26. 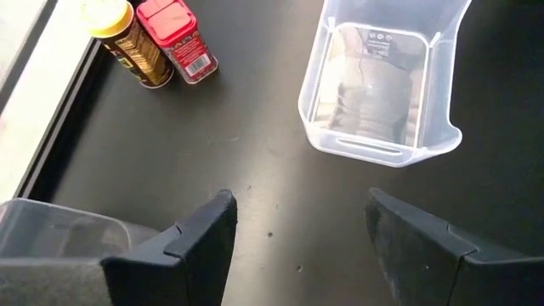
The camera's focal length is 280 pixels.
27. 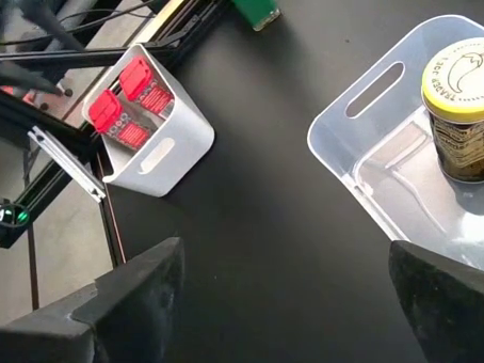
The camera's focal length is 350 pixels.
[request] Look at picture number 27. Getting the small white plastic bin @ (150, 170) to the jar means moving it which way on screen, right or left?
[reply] right
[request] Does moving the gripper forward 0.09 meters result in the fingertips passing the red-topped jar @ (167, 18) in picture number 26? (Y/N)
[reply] N
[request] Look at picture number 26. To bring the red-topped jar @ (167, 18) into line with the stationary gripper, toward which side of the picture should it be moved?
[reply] right
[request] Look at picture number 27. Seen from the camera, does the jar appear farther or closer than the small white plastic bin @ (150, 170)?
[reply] closer
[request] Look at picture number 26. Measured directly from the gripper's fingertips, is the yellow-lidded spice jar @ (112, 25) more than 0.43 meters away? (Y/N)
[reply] N
